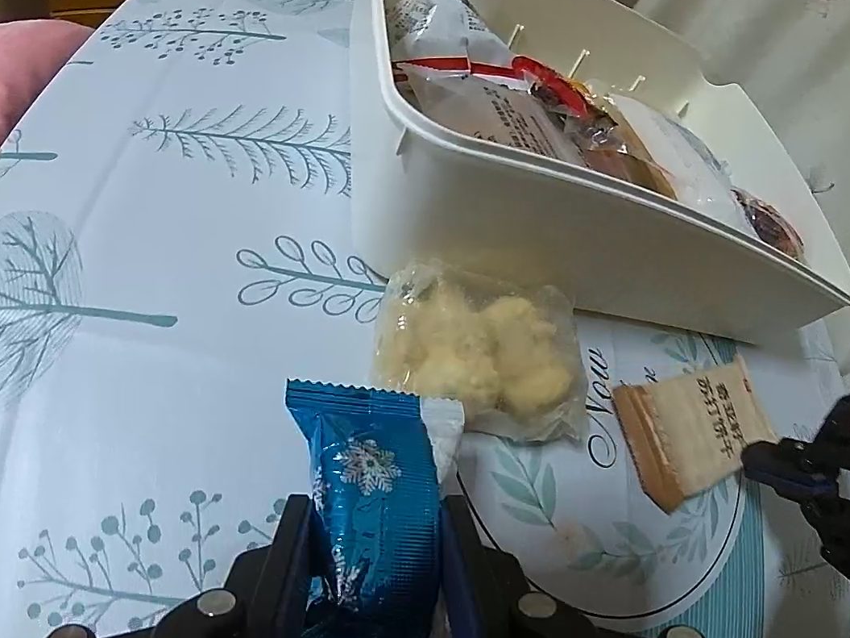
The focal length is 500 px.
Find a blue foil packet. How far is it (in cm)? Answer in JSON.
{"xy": [373, 591], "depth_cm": 10.0}
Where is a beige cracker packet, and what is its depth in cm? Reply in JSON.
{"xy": [686, 427], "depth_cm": 20.8}
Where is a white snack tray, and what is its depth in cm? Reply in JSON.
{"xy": [490, 209], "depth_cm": 15.3}
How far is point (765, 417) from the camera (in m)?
0.224
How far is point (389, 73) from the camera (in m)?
0.130
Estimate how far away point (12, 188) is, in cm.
18.6
